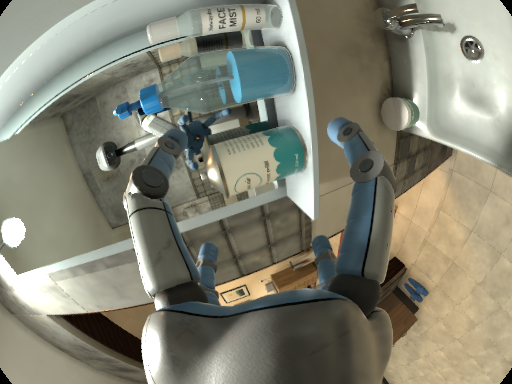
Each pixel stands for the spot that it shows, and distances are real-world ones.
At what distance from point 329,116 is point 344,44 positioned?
149 mm

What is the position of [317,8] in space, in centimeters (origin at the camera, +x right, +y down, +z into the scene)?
(10.4, -31.0, 19.5)

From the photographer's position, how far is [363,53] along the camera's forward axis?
0.256 m

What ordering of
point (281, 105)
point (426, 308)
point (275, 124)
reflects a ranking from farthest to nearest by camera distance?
point (426, 308)
point (275, 124)
point (281, 105)

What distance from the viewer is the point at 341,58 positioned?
0.250m

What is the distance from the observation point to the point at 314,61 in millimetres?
241

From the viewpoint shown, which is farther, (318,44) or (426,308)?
(426,308)

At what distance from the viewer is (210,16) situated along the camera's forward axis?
11.7 cm

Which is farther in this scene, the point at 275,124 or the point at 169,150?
the point at 275,124

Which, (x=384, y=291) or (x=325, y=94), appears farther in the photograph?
(x=384, y=291)

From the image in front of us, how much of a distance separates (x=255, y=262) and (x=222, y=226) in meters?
0.126

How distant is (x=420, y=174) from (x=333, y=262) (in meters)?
0.720

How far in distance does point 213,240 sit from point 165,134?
10.30 inches

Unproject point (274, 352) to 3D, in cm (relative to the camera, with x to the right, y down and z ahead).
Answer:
(0.3, 2.6, 2.2)

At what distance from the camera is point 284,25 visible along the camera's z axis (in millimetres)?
141

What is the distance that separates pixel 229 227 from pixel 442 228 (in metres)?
1.463

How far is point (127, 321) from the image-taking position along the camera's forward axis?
3.628ft

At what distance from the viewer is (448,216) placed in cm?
77.2

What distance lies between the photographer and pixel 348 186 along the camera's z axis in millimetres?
384

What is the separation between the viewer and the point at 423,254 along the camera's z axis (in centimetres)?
102.2

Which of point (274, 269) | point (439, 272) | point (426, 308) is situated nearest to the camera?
point (439, 272)

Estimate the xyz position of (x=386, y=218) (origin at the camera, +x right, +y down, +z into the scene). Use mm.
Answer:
(38, 8, 45)

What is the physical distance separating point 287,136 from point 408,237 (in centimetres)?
163.4
